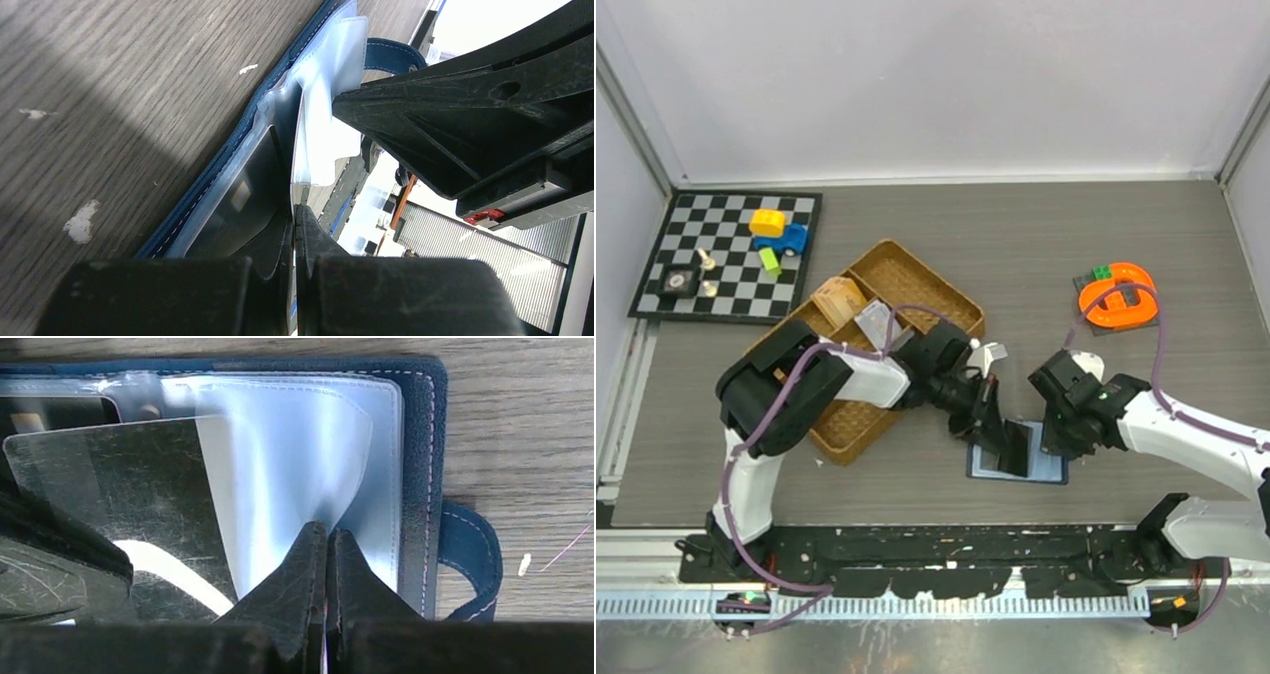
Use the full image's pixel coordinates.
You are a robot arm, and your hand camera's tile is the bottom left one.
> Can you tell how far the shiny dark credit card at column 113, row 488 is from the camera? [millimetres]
148 millimetres.
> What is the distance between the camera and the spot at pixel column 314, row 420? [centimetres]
13.2 centimetres.
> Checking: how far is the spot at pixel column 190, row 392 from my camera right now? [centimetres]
13.6 centimetres.
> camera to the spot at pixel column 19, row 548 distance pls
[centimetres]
13.6 centimetres.
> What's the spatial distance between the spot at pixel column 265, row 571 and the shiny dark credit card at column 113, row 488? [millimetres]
49 millimetres.
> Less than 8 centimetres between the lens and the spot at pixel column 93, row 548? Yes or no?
No.
